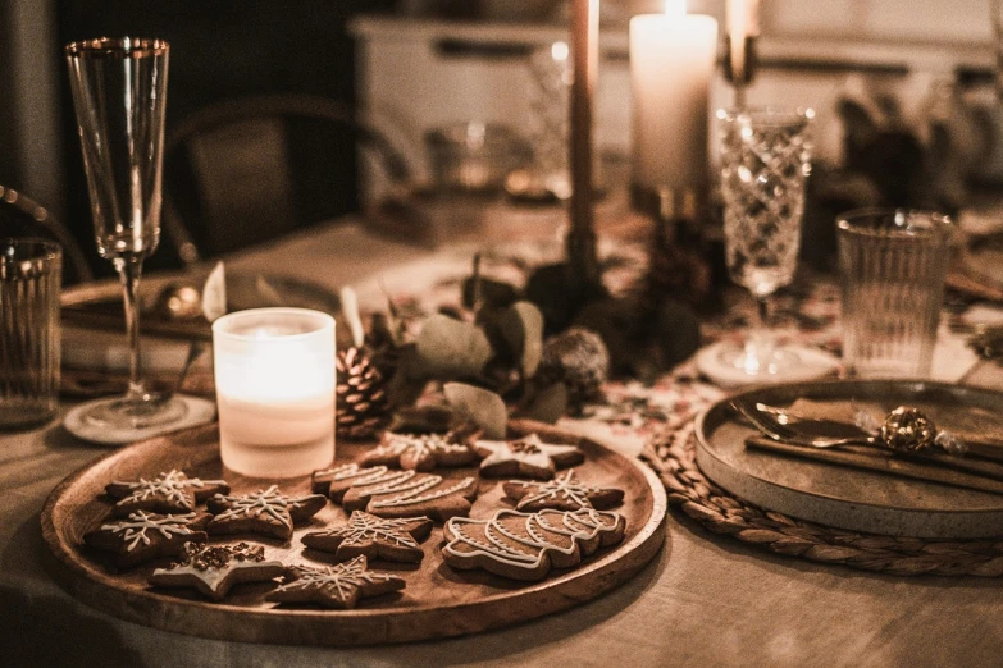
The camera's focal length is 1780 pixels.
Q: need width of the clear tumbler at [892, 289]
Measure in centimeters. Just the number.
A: 7.0
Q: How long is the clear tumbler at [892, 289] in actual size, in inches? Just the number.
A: 4.6
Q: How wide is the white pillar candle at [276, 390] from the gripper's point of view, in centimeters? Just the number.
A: 6.9
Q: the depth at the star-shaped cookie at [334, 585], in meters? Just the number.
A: 0.905
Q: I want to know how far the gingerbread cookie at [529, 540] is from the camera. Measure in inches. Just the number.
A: 37.4
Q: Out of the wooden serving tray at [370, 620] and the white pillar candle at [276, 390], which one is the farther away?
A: white pillar candle
